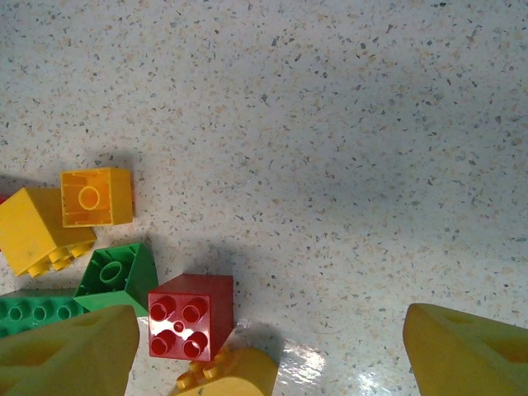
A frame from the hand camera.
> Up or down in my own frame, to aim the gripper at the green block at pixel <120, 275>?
down
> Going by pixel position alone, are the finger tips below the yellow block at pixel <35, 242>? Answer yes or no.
yes
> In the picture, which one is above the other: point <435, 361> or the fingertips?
the fingertips
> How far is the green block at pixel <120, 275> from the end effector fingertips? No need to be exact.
roughly 11 cm
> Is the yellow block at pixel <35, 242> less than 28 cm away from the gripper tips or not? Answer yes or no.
yes
